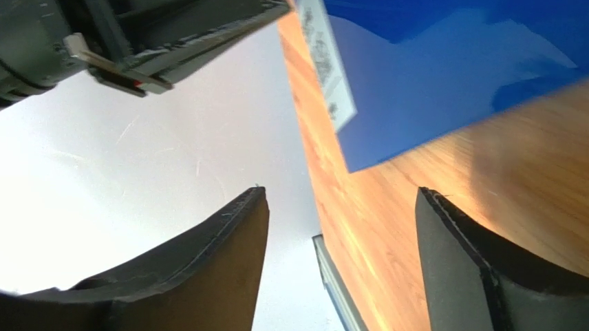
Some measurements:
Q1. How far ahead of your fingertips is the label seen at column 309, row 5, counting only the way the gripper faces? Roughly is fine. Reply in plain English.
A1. Projected onto the approach axis, the distance from the fingertips to the label seen at column 309, row 5 comes to 11 cm.

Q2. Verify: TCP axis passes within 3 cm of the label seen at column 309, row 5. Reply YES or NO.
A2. YES

